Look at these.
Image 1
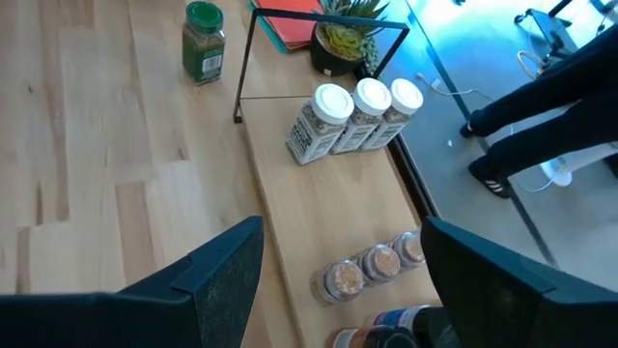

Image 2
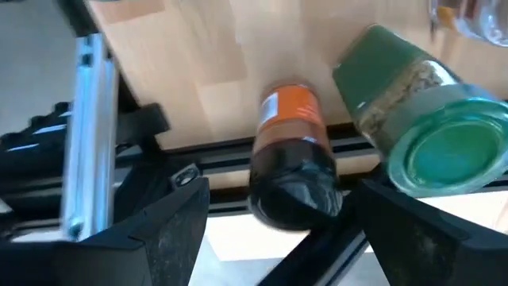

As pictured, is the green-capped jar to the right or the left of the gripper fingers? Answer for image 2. right
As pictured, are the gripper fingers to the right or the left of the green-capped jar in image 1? right
